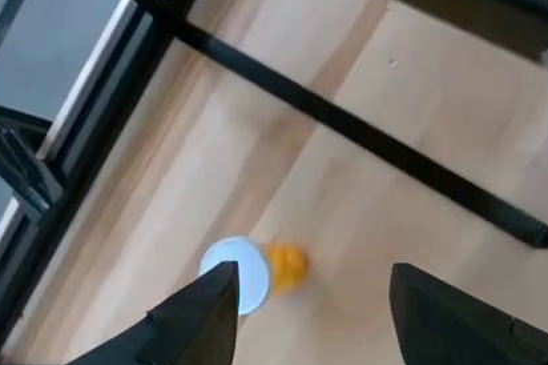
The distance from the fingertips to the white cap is 5 cm.
